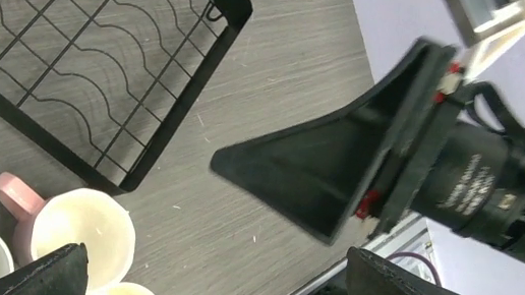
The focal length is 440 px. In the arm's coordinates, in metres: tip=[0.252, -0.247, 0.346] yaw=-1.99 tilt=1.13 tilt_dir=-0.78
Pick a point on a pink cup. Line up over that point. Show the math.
Pink cup: pixel (80, 218)
Spot straight below the gripper: (11, 258)
Error right in the image ≈ 0.029 m
Error up in the image ≈ 0.031 m
Image right, in the arm's axes = (cos(yaw), sin(yaw)) = (cos(-1.99), sin(-1.99)) = (-0.407, -0.913)
Image up, in the arm's axes = (-sin(yaw), cos(yaw)) = (0.913, -0.407)
Move = error right × image right + error up × image up = 0.029 × (-0.407, -0.913) + 0.031 × (0.913, -0.407) = (0.017, -0.039) m
Target = tip + move = (0.252, -0.247) + (0.017, -0.039) = (0.269, -0.286) m
Length of the move = √(0.017² + (-0.039)²) = 0.043 m
Lined up before moving (within 0.02 m)? 0.043 ≥ 0.02, so no
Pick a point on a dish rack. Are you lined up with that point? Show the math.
Dish rack: pixel (83, 40)
Spot straight below the gripper: (11, 258)
Error right in the image ≈ 0.049 m
Error up in the image ≈ 0.220 m
Image right, in the arm's axes = (cos(yaw), sin(yaw)) = (cos(-1.99), sin(-1.99)) = (-0.407, -0.913)
Image up, in the arm's axes = (-sin(yaw), cos(yaw)) = (0.913, -0.407)
Move = error right × image right + error up × image up = 0.049 × (-0.407, -0.913) + 0.220 × (0.913, -0.407) = (0.181, -0.134) m
Target = tip + move = (0.252, -0.247) + (0.181, -0.134) = (0.433, -0.381) m
Length of the move = √(0.181² + (-0.134)²) = 0.225 m
Lined up (within 0.02 m)? 0.225 ≥ 0.02, so no
